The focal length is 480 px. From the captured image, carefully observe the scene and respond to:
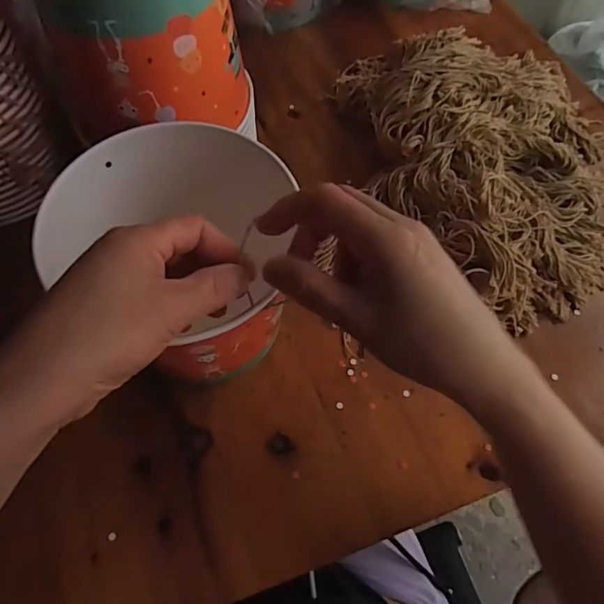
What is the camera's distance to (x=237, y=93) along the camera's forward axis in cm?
40.7

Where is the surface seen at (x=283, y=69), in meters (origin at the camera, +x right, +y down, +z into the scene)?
(-0.021, -0.263, 0.540)

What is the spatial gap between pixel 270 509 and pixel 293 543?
0.090 feet

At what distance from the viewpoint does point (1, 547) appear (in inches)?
12.96

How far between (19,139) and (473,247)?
1.240 feet

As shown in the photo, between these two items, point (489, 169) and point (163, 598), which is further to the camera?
point (489, 169)

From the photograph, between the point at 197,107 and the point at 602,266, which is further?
the point at 602,266

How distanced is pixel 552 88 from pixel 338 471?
44.5 cm

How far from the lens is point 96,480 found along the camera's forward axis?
353 millimetres

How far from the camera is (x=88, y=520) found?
1.118 feet

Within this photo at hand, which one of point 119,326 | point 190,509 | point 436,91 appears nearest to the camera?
point 119,326

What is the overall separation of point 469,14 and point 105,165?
52.0cm

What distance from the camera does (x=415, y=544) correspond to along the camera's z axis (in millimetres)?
527

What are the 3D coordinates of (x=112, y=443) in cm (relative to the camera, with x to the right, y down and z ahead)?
(-14.4, 10.8, 36.4)

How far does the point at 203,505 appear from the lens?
1.139 ft

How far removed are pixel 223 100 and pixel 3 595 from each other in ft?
1.284

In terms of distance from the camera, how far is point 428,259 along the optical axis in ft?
0.724

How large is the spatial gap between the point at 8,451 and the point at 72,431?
7.54 inches

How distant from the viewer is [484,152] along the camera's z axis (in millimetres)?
418

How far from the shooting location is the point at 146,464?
0.360 meters

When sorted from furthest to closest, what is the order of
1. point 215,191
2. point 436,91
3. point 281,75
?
1. point 281,75
2. point 436,91
3. point 215,191

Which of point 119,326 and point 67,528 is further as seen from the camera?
point 67,528

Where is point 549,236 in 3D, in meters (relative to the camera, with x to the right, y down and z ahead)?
(0.210, -0.056, 0.405)
